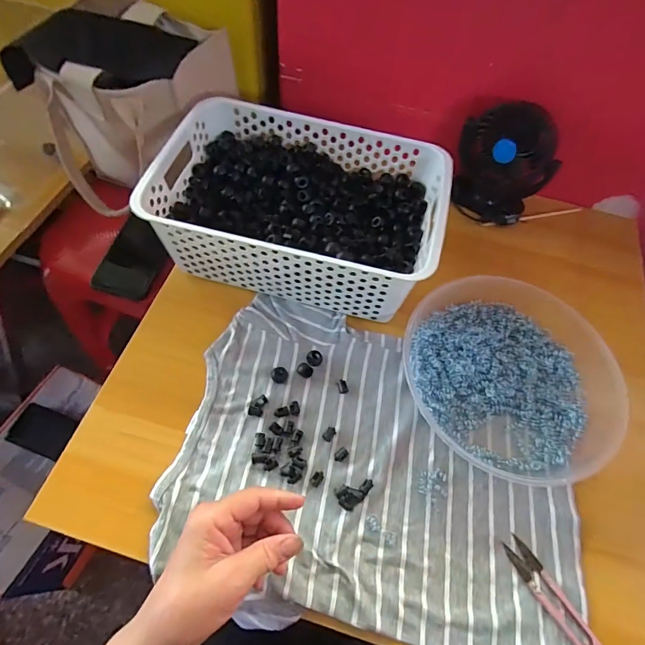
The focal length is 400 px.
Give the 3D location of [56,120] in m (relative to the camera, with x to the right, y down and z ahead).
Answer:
(-0.337, -0.256, 0.505)

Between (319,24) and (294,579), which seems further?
(319,24)

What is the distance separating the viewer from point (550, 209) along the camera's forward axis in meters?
0.592

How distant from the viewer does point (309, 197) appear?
1.572ft

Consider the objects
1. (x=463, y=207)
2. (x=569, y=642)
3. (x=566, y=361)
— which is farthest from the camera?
(x=463, y=207)

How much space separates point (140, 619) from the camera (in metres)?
0.269

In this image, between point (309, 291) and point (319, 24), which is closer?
point (309, 291)

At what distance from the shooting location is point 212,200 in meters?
0.486

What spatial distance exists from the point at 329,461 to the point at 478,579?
0.166 m

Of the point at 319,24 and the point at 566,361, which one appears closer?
the point at 566,361

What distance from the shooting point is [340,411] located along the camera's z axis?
16.51 inches

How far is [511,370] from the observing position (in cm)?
43.8

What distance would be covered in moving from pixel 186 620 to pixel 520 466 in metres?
0.321

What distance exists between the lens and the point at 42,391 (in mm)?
760

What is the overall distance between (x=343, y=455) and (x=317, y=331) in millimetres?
140

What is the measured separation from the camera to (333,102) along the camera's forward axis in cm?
59.1

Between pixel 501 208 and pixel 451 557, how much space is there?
1.460 feet

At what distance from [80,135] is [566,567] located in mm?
808

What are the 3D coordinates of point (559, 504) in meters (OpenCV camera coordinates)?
(0.231, 0.177, 0.387)

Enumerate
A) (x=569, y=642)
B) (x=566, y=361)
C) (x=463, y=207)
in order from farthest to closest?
1. (x=463, y=207)
2. (x=566, y=361)
3. (x=569, y=642)

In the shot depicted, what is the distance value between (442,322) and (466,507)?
0.636 ft

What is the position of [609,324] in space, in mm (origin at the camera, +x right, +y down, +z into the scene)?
(364, 3, 505)

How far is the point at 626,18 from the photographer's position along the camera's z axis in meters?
0.522
